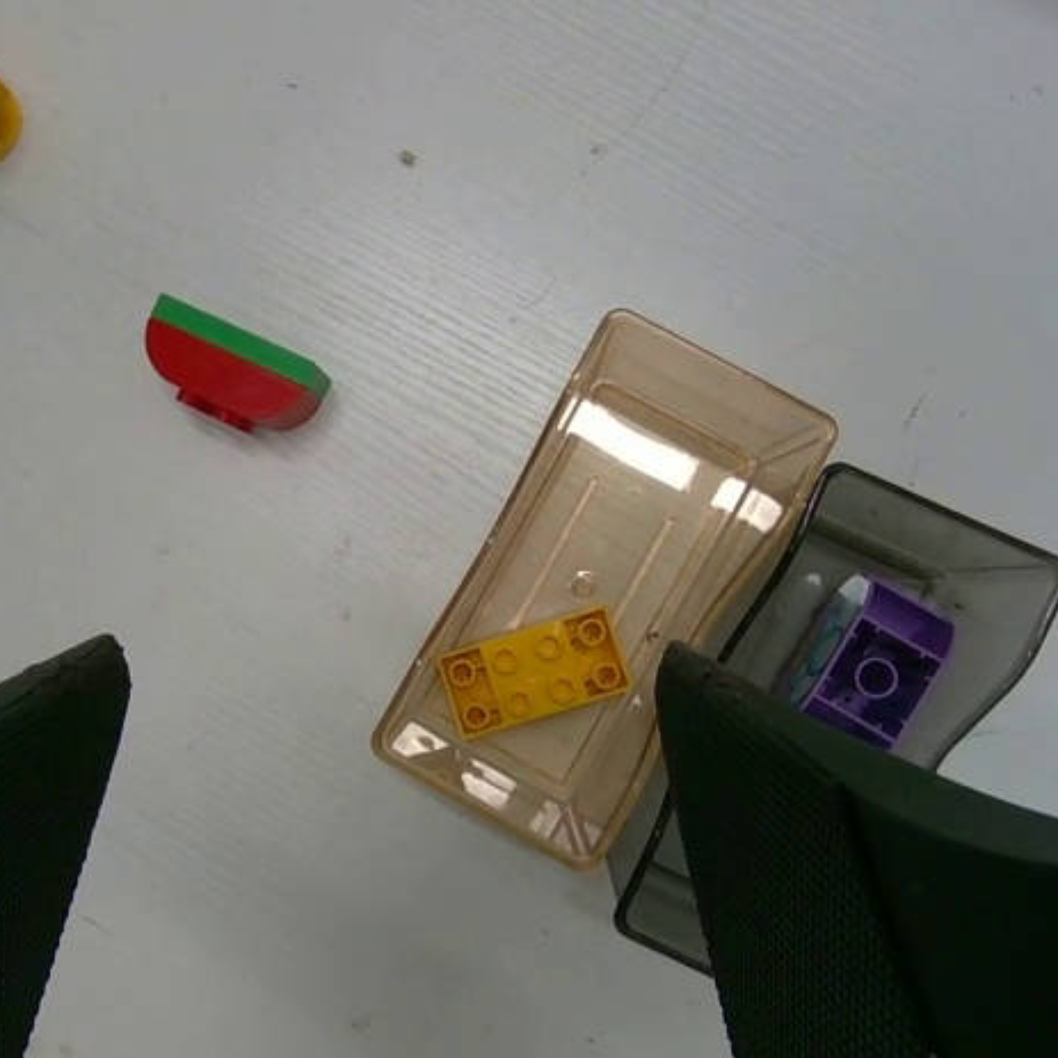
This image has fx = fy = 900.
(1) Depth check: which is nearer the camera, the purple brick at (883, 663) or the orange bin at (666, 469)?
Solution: the purple brick
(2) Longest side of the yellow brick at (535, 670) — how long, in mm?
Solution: 64 millimeters
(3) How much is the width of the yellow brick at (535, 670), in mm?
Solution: 32 millimeters
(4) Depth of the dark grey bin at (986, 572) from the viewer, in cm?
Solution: 30.1 centimeters
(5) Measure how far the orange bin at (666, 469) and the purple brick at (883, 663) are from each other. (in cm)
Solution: 10.2 centimeters
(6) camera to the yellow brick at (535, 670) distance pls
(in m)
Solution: 0.320 meters
